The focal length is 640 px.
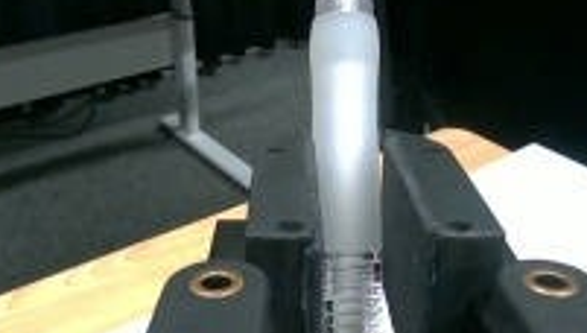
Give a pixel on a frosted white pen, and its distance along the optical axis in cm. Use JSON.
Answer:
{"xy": [346, 159], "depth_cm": 9.5}

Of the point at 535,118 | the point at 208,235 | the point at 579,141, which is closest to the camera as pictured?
the point at 208,235

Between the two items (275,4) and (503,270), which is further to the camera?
(275,4)

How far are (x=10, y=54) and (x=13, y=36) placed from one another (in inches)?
14.22

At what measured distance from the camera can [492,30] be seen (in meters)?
1.13

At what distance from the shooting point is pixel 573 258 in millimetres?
463

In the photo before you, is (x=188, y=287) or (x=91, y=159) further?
(x=91, y=159)

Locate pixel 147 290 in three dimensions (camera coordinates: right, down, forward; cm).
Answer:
(-10.4, 8.9, 44.8)

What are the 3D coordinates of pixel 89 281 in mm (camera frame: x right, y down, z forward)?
(-148, 84, 456)

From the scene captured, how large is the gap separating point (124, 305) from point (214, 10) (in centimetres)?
217.1

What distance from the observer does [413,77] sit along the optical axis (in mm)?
1430

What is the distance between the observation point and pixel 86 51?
1748 millimetres

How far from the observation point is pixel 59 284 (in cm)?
45.3

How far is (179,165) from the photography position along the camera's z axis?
1.92m

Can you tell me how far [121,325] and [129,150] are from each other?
1.63 metres

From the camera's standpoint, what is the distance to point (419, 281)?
0.270 ft

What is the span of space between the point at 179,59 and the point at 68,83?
32.0 cm

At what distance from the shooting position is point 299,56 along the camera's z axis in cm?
276.7
